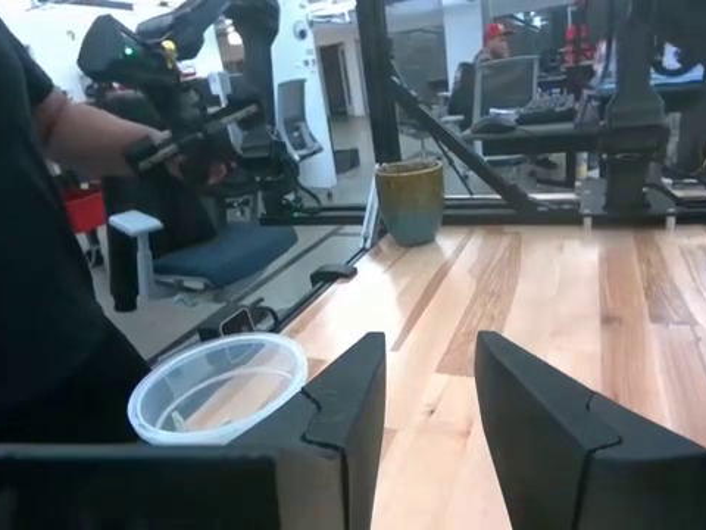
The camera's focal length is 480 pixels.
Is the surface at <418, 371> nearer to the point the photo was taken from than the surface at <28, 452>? No.
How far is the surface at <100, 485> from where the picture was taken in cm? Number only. 3.6
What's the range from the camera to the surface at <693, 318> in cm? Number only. 42.3
